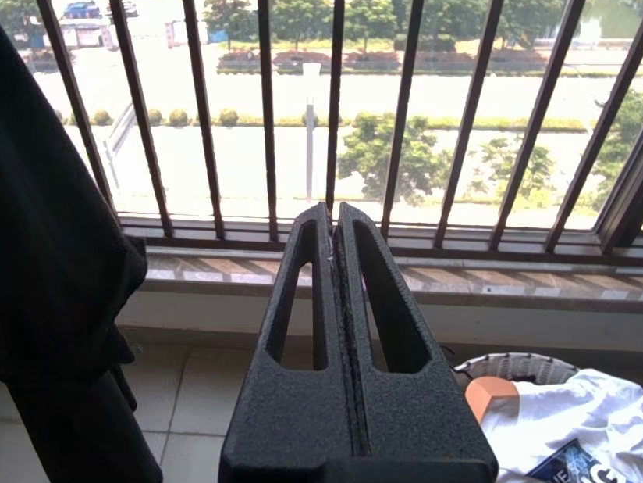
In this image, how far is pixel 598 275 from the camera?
1269 millimetres

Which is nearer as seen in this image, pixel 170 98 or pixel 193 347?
pixel 170 98

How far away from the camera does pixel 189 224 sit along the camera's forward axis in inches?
49.32

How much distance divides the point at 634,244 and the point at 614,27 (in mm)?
561

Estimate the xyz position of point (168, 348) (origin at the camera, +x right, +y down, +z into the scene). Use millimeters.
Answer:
(-434, 303, 1401)

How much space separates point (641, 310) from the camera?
1.244 metres

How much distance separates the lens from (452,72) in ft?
3.159

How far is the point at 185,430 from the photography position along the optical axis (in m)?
1.242

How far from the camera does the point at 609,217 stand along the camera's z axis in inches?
47.96

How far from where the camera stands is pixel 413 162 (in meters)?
1.104

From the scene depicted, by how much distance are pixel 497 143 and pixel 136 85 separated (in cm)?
74.7

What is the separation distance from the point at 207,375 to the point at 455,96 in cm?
92.3

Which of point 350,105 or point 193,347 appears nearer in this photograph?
point 350,105

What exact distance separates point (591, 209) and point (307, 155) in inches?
26.40

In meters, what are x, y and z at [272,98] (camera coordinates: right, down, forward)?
(-0.099, -0.282, 0.993)

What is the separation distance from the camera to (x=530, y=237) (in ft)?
4.063

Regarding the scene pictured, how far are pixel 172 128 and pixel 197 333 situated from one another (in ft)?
1.912

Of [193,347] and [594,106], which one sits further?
[193,347]

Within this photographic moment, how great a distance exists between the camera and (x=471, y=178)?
1121mm

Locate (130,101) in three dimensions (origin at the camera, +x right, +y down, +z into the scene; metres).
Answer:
(-0.404, -0.294, 1.039)

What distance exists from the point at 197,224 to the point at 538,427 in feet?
2.799
